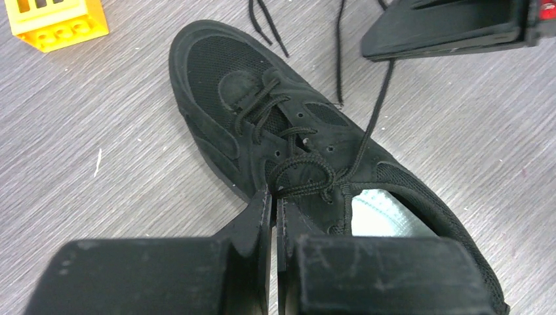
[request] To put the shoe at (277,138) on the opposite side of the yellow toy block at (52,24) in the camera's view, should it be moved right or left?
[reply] left
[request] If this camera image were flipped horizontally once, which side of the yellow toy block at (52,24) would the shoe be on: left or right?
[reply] left
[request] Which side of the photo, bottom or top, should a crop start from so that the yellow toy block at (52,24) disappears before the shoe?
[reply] top
